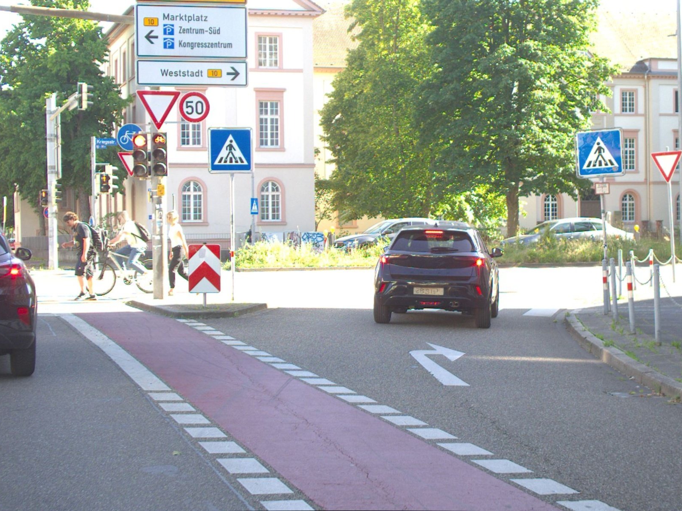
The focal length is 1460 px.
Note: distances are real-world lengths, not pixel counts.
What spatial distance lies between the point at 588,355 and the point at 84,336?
637 cm

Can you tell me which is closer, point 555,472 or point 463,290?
point 555,472

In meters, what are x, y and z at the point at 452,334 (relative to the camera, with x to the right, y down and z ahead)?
(1.59, 1.12, 20.73)

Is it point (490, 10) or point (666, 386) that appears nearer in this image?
point (666, 386)

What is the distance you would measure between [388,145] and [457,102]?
296 inches

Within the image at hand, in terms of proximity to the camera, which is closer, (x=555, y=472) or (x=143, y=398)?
(x=555, y=472)

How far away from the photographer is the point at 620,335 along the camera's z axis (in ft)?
63.1

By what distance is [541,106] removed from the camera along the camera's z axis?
6713 cm

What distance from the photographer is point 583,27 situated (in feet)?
225

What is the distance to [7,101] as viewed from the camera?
7637cm

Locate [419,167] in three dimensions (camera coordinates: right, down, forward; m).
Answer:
(4.04, -4.49, 74.91)

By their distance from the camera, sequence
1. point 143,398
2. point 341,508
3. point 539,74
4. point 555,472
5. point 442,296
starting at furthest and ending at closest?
point 539,74 → point 442,296 → point 143,398 → point 555,472 → point 341,508

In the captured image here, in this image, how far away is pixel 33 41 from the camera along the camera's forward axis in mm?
75893

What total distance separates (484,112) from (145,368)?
54.8 m

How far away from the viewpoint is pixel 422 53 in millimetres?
76106

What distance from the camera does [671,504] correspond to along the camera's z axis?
8177 millimetres

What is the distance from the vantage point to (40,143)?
71.5 meters

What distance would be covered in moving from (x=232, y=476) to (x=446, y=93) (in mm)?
60453

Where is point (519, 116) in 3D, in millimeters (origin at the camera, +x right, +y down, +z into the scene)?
(8207, -6324, 67098)

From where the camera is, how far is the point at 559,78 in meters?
67.9

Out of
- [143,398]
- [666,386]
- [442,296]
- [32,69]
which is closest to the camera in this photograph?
[143,398]

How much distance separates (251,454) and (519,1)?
6029cm

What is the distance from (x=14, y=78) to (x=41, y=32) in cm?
279
